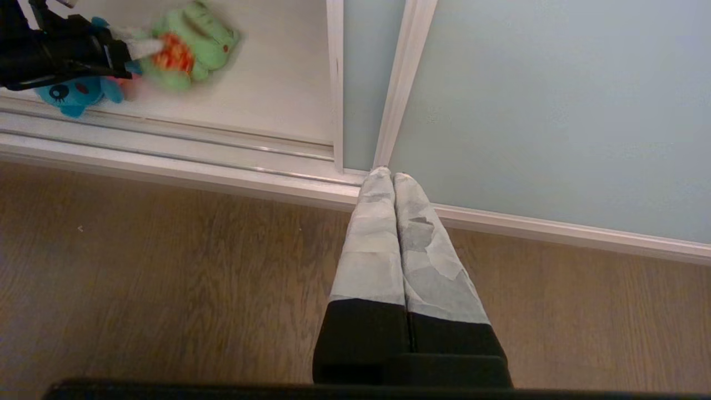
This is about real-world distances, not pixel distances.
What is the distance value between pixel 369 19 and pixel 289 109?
1.402 ft

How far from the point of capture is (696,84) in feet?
1.02

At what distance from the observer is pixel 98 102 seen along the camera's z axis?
0.68 m

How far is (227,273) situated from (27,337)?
1.173ft

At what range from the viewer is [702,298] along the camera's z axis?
0.73m

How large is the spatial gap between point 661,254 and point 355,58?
0.80 m

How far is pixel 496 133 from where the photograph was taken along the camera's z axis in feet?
1.33

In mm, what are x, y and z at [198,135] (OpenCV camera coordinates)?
(-305, -126, 683)

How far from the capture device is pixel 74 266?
66.6 centimetres

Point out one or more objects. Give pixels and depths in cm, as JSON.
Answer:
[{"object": "floor rail", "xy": [167, 150], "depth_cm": 67.1}, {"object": "teal-blue toy", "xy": [71, 94], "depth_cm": 61.4}, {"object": "pale grey-green sliding door", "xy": [555, 111], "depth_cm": 36.2}]

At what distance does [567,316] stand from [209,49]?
86.9 cm

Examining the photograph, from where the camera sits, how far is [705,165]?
0.44m

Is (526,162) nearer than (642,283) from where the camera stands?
Yes

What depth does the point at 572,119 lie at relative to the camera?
37.3cm

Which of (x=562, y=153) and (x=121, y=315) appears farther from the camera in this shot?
(x=121, y=315)

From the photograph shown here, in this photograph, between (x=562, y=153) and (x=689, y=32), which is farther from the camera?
(x=562, y=153)

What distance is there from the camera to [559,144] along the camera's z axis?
422mm

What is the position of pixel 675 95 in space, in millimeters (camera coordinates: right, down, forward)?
(298, -99, 326)
